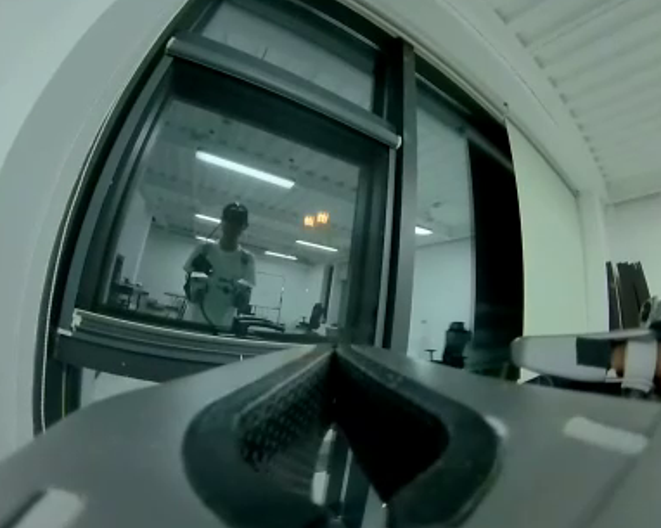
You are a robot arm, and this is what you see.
1. I want to know how far the spot at pixel 431,113 is from the camera. Measure in centimetres.
114.5 cm.
2. Where along the depth axis is the spot at pixel 533,199, counting from the camera (centimetres)?
126.8 cm.
3. Can you tell how far the spot at pixel 369,94 is from the camera (centimetres)?
98.7 cm.
4. Depth to the spot at pixel 359,255, please. Measure in centimetres.
80.4 cm.
5. What's the depth of the spot at pixel 412,92 in this frame (centimetres)?
86.5 cm.
6. So how far away from us is the spot at pixel 542,213 in this picture (centimetres)?
131.5 cm.
7. What's the z-distance of the spot at pixel 253,90 from the camera (centimetres)?
58.7 cm.
